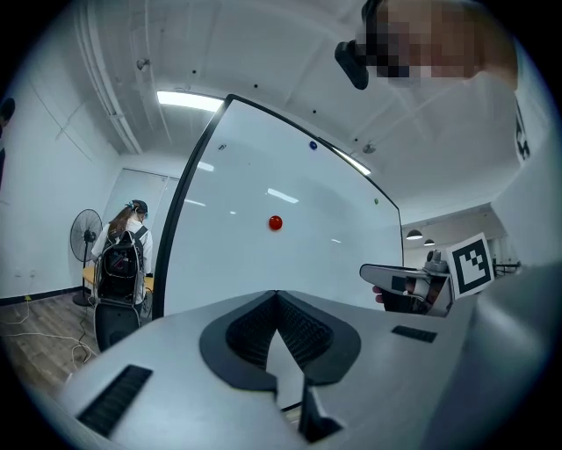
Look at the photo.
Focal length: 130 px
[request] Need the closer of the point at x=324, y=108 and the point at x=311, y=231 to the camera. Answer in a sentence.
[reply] The point at x=311, y=231 is closest.
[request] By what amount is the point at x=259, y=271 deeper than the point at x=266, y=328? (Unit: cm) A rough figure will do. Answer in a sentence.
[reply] Depth difference is 16 centimetres.
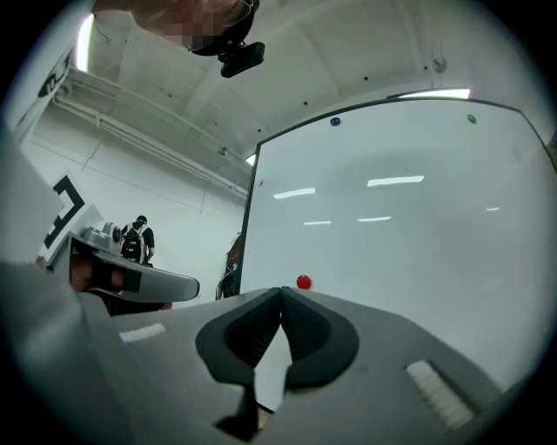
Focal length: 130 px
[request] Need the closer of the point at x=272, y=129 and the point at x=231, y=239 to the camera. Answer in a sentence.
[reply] The point at x=272, y=129 is closest.
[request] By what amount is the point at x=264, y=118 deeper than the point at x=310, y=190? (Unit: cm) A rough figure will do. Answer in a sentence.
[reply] Depth difference is 167 centimetres.
